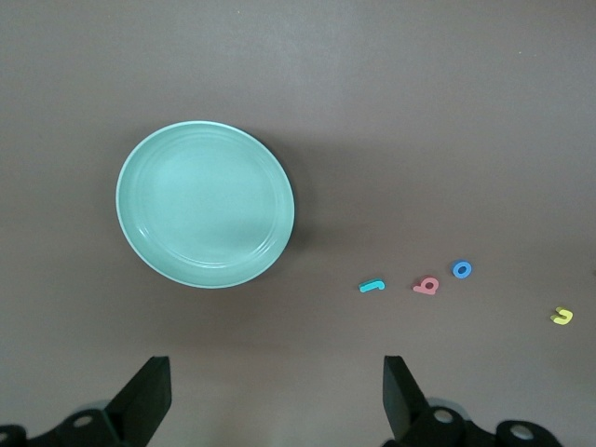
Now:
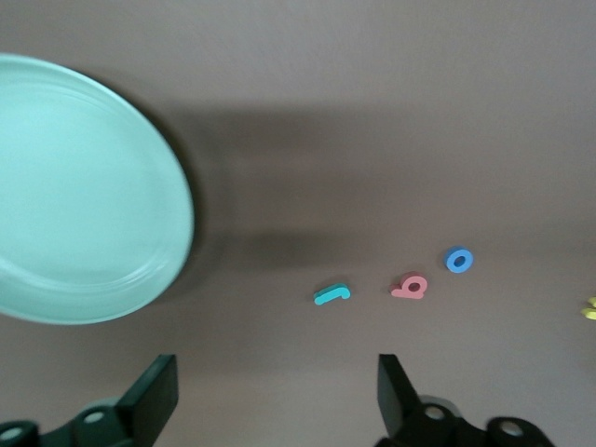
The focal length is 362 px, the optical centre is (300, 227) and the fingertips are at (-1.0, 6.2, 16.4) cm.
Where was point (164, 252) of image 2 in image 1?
[269, 239]
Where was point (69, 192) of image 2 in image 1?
[213, 198]
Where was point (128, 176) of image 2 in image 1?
[252, 187]
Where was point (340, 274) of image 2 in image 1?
[378, 270]
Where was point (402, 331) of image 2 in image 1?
[418, 320]
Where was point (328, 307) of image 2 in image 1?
[368, 295]
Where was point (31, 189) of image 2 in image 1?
[189, 196]
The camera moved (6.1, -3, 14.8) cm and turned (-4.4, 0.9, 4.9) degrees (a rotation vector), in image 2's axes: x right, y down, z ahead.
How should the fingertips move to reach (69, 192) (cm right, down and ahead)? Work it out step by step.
Match in image 1: (213, 198)
Lens distortion: small
With the camera's turn undone = (213, 198) rotated by (4.4, -0.9, -4.9) degrees = (203, 178)
Disparity in x = 203 - 69 = 134 px
Pixels from centre = 203 - 300 = -97 px
Depth = (focal length × move right - pixels from centre × move ahead) / disparity = (362 × 6.1 - (-97) × 14.8) / 134 = (2208.2 - (-1435.6)) / 134 = 3643.8 / 134 = 27.2 cm
Right of the camera ≈ -17.6 cm
Down from the camera ≈ -2.7 cm
From the fingertips = (right, down, depth) - fingertips = (-17.6, -2.7, 27.2) - (-1.0, 6.2, 16.4) = (-16.6, -8.9, 10.8) cm
Would closing now pinch that exact spot? no
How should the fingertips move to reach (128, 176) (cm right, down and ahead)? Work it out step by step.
Match in image 1: (252, 187)
Lens distortion: small
With the camera's turn undone = (252, 187) rotated by (4.4, -0.9, -4.9) degrees = (241, 163)
Disparity in x = 241 - 128 = 113 px
Pixels from centre = 241 - 300 = -59 px
Depth = (focal length × move right - pixels from centre × move ahead) / disparity = (362 × 6.1 - (-59) × 14.8) / 113 = (2208.2 - (-873.2)) / 113 = 3081.4 / 113 = 27.3 cm
Right of the camera = (x - centre x) × depth / focal length = (128 - 300) × 27.3 / 362 = -13.0 cm
Down from the camera = (y - centre y) × depth / focal length = (176 - 227) × 27.3 / 362 = -3.8 cm
From the fingertips = (right, down, depth) - fingertips = (-13.0, -3.8, 27.3) - (-1.0, 6.2, 16.4) = (-12.0, -10.0, 10.9) cm
Would closing now pinch that exact spot? no
